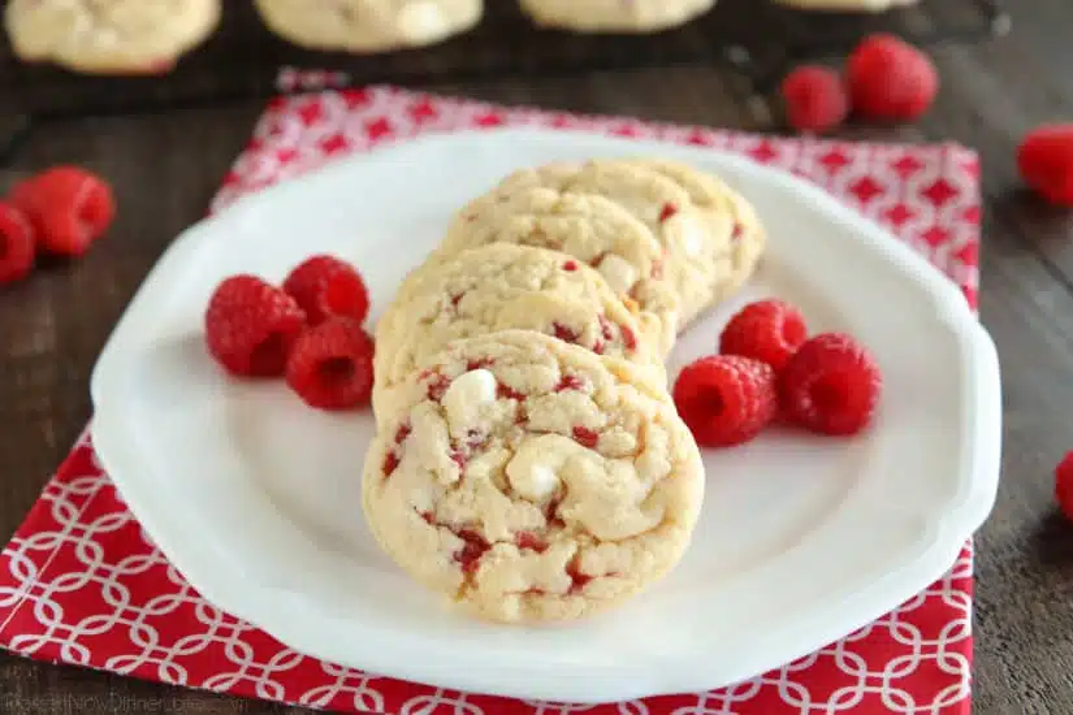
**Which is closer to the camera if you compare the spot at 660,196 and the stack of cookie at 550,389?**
The stack of cookie at 550,389.

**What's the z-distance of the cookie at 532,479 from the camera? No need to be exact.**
0.40 metres.

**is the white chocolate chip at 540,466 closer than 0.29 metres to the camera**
No.

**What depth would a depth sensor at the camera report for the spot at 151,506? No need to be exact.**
0.44 metres.

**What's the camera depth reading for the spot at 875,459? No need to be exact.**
0.46 metres.

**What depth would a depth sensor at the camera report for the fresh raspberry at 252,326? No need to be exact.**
0.48 metres.

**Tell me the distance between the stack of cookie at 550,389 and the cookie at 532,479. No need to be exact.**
0.02 metres.

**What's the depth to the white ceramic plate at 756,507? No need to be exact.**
0.45 metres.

